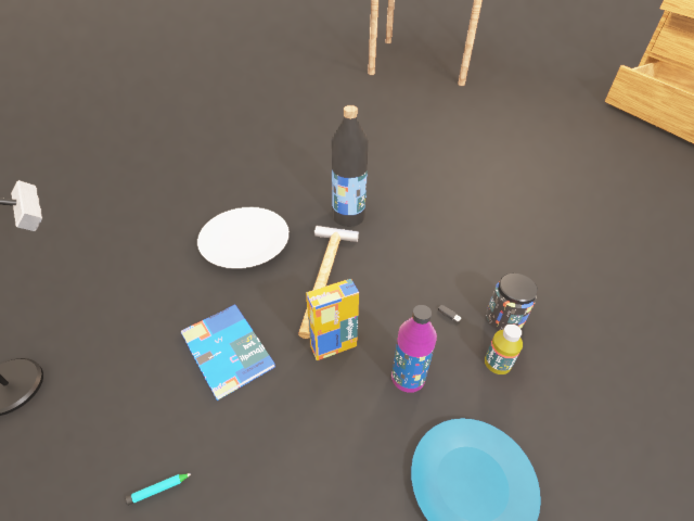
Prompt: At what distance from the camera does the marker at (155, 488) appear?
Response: 700 mm.

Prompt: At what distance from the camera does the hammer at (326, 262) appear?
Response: 1042 mm.

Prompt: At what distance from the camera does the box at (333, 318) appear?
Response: 806 mm.

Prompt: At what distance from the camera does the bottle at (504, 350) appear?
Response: 812 mm.

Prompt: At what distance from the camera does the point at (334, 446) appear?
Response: 763 mm.

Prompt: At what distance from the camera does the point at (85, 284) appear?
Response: 1018 mm.

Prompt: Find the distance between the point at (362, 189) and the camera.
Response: 1103 mm.

